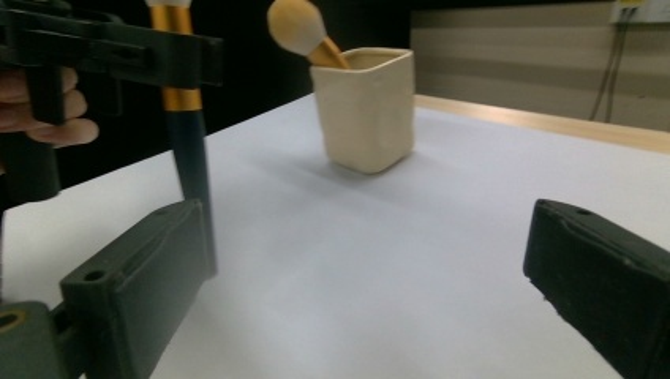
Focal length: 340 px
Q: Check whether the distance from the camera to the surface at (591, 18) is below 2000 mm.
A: Yes.
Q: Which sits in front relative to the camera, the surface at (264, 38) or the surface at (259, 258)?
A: I'd say the surface at (259, 258).
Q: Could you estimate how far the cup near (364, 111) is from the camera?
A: About 312 mm.
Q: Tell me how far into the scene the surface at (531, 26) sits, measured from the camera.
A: Approximately 1254 mm.
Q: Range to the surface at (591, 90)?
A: 1224 mm from the camera.
